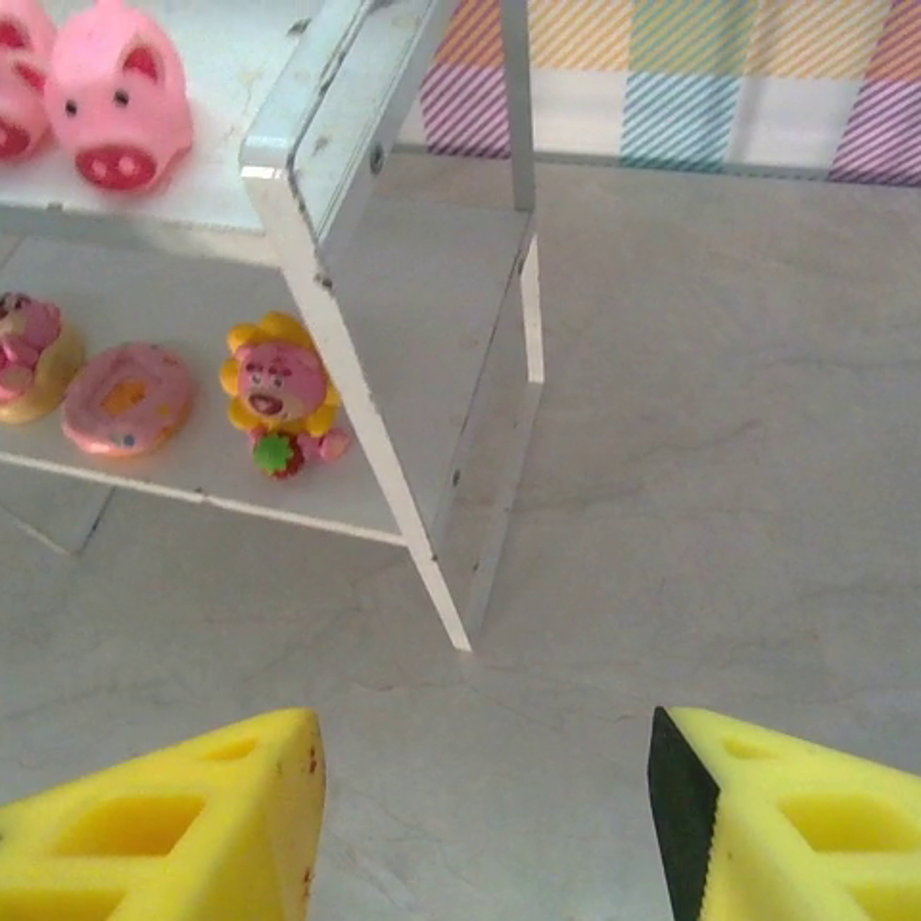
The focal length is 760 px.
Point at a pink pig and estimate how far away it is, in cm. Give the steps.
Location: (114, 81)
Opposite edges: (58, 137), (180, 57)
Span in pixels = sqrt((180 - 58)^2 + (137 - 57)^2) = 146 px
Actual span: about 3.4 cm
Depth = focal length * actual span / span in pixels = 760 * 3.4 / 146 = 17.7 cm
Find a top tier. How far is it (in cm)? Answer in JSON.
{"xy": [302, 85], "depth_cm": 15.6}
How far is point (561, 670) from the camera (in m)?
0.448
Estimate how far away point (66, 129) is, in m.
0.169
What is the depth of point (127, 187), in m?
0.178
